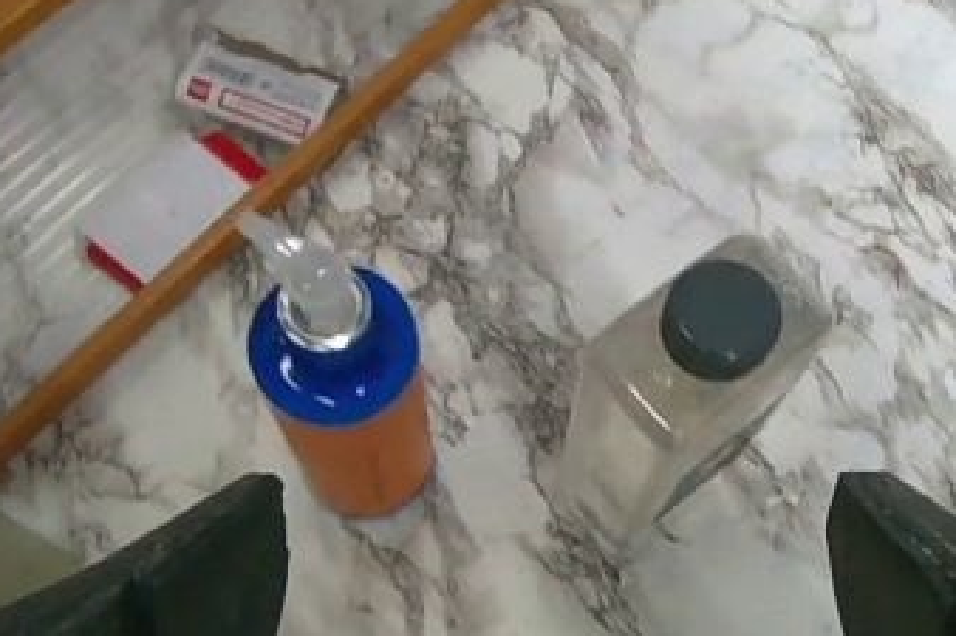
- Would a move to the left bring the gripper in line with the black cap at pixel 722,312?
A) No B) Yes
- A
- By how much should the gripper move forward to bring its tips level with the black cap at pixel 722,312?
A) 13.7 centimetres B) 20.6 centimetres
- A
